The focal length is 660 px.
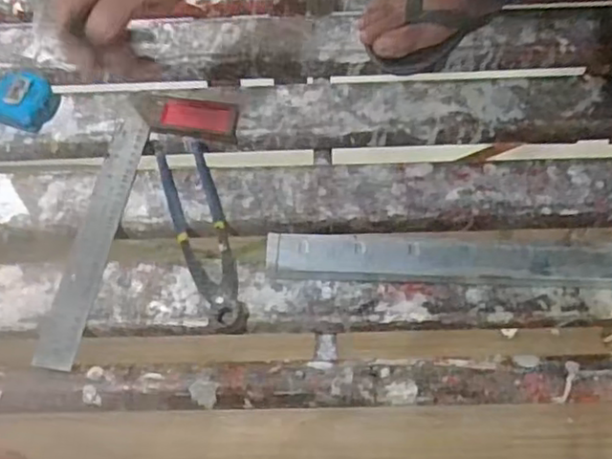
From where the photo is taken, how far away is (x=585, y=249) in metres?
0.595

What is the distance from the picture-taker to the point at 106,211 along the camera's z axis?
2.141 ft

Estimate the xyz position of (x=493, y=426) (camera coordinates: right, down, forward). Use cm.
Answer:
(57.0, 59.9, 202.4)

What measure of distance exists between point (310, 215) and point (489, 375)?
22.0cm

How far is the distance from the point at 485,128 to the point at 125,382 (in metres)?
0.444

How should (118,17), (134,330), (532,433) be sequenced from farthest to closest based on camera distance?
(532,433) → (134,330) → (118,17)

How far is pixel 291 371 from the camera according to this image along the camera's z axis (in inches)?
22.97

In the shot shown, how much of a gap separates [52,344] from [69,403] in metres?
0.054

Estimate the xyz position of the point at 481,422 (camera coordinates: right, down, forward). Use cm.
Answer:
(53.2, 58.5, 202.4)

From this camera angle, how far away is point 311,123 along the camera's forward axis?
0.704m

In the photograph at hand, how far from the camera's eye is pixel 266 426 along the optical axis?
82.40 inches

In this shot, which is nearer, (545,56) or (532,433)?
(545,56)

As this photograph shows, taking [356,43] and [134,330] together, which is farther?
[356,43]

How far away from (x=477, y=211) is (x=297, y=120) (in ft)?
0.687

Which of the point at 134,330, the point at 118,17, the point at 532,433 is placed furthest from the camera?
the point at 532,433

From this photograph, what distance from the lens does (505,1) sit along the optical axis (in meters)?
0.746

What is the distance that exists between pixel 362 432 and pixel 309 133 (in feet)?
5.064

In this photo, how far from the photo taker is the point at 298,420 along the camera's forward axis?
2091 mm

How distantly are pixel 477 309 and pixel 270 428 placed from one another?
5.278ft

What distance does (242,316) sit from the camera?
1.946 feet

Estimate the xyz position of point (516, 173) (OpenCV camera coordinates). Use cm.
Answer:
(20.9, -5.6, 66.4)

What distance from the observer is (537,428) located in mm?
2032
